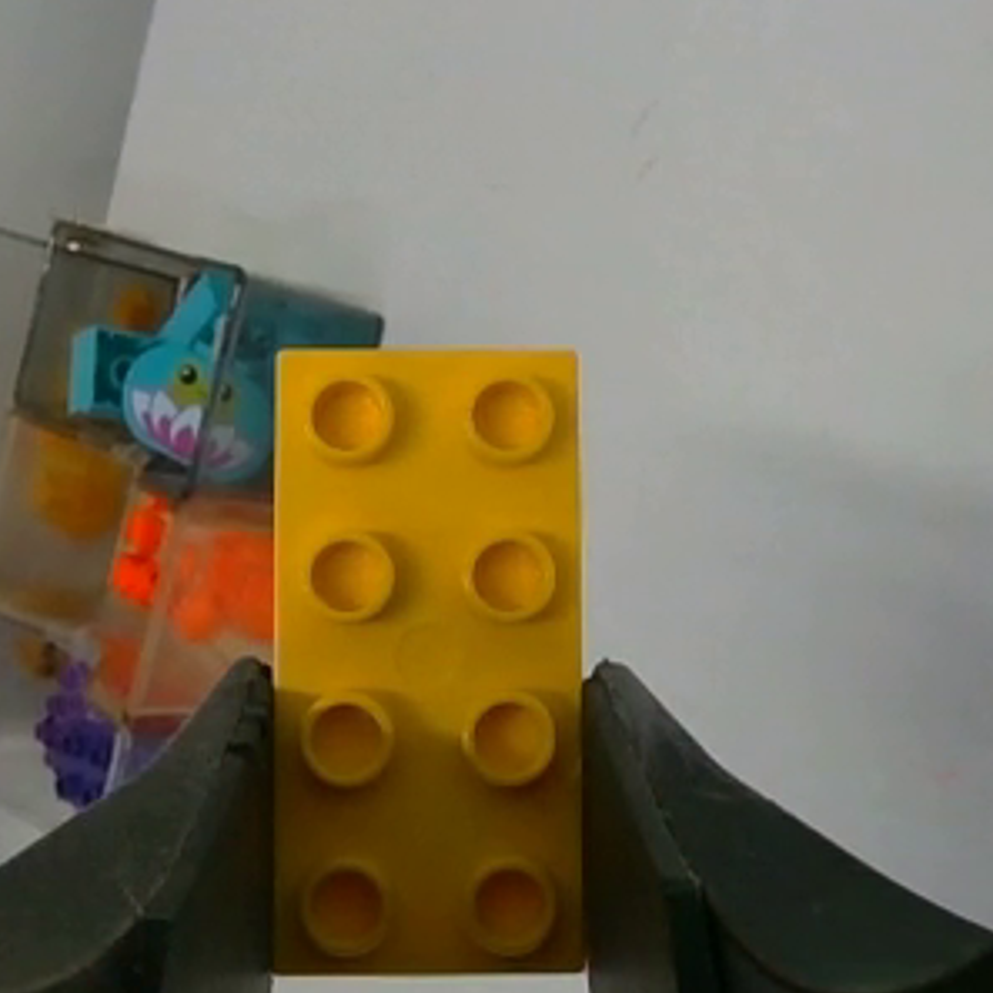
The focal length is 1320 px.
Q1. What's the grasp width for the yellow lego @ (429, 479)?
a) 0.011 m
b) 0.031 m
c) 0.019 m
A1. b

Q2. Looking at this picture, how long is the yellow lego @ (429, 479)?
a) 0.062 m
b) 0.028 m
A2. a

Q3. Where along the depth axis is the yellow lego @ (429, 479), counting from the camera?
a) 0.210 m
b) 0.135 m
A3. b

